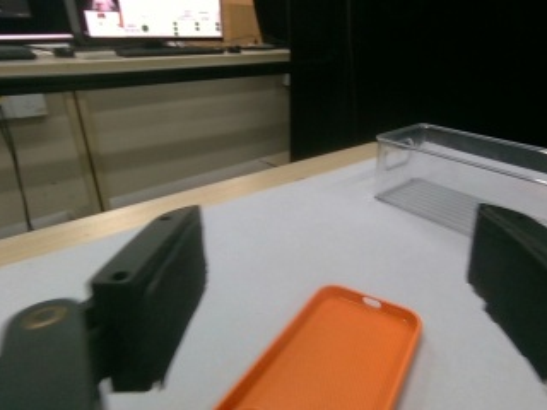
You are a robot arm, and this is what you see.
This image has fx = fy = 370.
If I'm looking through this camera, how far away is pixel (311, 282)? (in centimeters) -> About 28.8 centimeters.
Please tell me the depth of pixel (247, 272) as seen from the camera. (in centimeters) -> About 30.2 centimeters.
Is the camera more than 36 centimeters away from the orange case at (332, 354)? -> No.
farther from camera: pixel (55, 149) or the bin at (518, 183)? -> Pixel (55, 149).
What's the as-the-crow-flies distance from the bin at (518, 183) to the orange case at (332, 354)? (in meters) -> About 0.214 meters.
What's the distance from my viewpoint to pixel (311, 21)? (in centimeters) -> About 131.5 centimeters.
